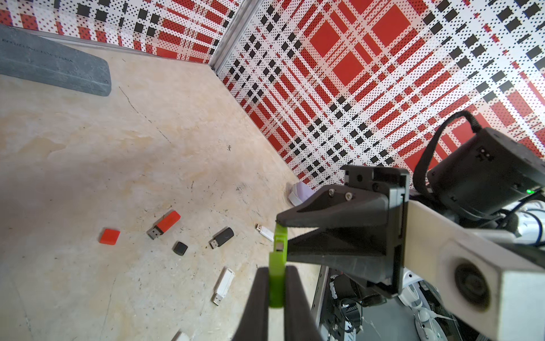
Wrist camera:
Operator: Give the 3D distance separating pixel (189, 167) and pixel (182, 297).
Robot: Looks like 22.5 centimetres.
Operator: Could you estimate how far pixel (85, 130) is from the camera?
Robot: 30.6 centimetres or so.
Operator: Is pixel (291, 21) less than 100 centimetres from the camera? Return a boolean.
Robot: True
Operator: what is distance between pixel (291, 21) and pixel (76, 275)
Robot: Around 75.3 centimetres.
